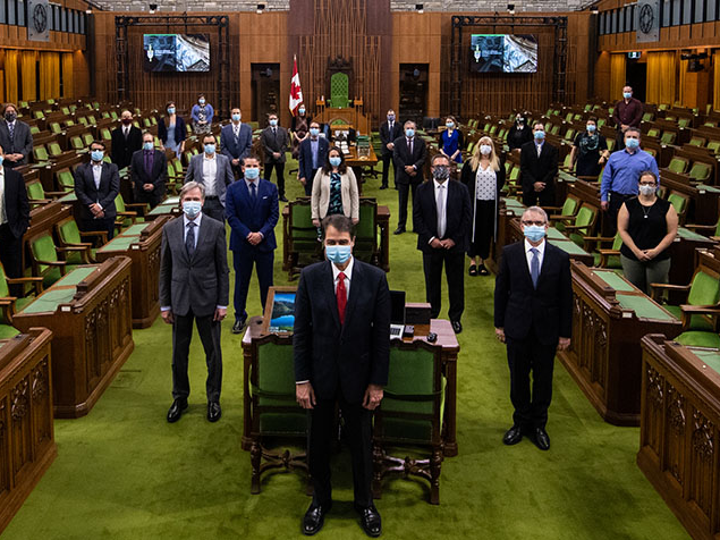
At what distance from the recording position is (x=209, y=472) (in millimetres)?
5414

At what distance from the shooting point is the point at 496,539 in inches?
184

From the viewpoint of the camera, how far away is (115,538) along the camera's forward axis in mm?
4632

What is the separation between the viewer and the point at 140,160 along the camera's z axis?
1147 cm

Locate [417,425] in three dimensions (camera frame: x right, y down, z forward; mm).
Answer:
(328, 885, 5295)

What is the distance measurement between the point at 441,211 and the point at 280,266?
343 centimetres

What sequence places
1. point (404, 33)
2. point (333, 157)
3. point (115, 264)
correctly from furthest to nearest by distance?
1. point (404, 33)
2. point (333, 157)
3. point (115, 264)

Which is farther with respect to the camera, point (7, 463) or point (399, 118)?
point (399, 118)

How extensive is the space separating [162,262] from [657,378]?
10.3 feet

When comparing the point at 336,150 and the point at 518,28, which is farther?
the point at 518,28

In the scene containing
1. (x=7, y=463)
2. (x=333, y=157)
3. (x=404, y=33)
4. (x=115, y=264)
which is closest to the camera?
(x=7, y=463)

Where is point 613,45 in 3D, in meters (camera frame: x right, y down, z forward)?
(7.20, -6.35, 26.59)

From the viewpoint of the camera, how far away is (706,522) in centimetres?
451

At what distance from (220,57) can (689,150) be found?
17.2 meters

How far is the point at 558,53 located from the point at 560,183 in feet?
55.7

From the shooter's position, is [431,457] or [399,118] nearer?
[431,457]

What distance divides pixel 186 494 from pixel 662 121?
15.9 meters

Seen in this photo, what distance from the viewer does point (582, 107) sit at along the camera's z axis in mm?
26128

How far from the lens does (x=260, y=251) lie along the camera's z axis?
8036 mm

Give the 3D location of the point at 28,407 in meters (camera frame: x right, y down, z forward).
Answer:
(-1.86, 0.77, 5.19)

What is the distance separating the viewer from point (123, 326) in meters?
7.55

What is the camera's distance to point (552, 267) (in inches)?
221

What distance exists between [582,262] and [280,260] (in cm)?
444
